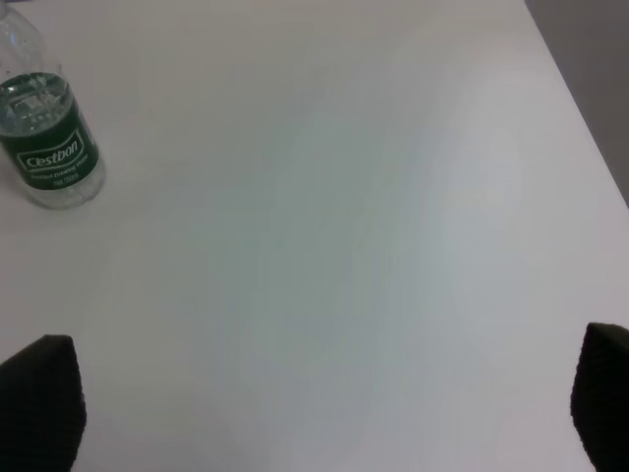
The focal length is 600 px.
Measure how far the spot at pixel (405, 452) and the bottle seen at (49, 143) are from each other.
Roughly 21.6 cm.
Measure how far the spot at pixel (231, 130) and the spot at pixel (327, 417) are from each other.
Roughly 19.0 cm.
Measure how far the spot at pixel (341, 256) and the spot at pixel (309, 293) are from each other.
Roughly 2.9 cm.
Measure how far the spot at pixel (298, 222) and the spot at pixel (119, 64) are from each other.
Roughly 18.1 cm.
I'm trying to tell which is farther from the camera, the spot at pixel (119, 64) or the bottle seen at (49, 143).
The spot at pixel (119, 64) is further.
